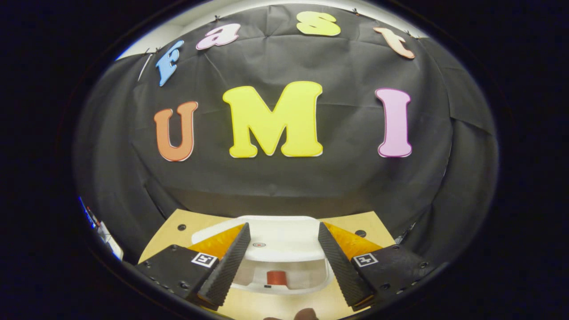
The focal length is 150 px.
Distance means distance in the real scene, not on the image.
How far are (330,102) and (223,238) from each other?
495 millimetres

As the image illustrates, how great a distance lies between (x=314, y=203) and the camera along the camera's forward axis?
0.561m

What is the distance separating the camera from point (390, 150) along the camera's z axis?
0.425 m

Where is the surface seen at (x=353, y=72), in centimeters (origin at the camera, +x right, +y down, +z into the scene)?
(24.6, -38.5, 36.3)

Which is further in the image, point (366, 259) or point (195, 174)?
point (195, 174)

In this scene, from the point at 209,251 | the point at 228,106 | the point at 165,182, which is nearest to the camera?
the point at 209,251

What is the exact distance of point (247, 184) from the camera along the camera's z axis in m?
0.547

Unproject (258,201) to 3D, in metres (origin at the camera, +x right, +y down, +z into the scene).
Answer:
(-0.115, 0.172, 0.566)

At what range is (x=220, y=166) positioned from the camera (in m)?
0.529

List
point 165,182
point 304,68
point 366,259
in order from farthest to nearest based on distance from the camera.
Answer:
point 165,182, point 304,68, point 366,259

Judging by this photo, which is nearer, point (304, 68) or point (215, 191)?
point (304, 68)

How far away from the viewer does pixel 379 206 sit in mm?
567

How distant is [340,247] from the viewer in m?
0.087

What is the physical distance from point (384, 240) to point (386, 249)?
593mm

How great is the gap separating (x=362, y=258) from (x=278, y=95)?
50.4 centimetres

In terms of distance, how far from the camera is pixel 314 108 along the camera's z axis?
0.434m

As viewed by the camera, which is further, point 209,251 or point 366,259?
point 209,251

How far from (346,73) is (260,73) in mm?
310

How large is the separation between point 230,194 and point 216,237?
494mm

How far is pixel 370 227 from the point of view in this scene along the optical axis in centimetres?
51.4

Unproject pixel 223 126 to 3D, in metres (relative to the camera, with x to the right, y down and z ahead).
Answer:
(-0.233, -0.165, 0.477)

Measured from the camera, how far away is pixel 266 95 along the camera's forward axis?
43.2cm

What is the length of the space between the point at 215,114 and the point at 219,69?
226 millimetres
